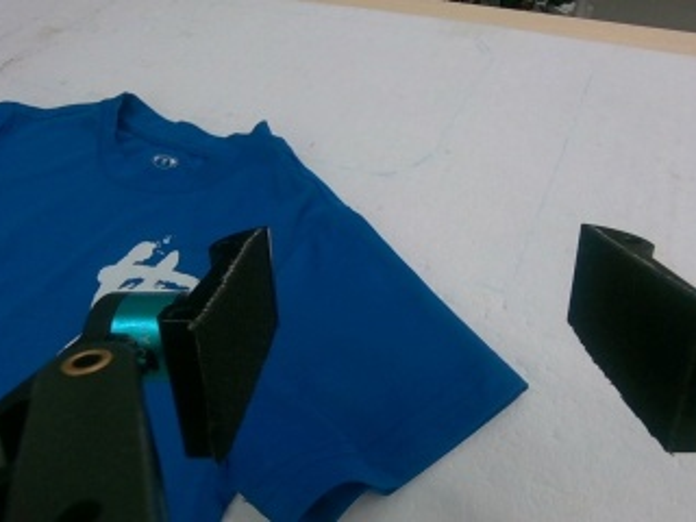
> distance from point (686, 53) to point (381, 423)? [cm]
34.2cm
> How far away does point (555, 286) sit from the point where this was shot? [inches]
8.4in
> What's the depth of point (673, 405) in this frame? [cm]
7.3cm
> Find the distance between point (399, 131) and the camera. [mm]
304mm
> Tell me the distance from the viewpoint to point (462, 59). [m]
0.352m
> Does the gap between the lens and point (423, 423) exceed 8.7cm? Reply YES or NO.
YES
